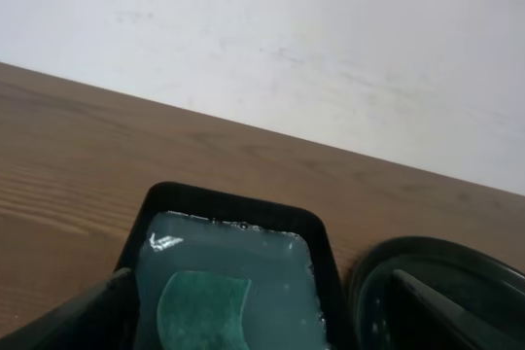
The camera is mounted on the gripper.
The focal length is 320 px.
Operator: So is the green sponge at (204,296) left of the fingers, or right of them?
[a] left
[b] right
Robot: [a] left
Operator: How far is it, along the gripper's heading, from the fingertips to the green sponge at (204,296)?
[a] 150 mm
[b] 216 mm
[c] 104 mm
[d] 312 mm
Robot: [c] 104 mm
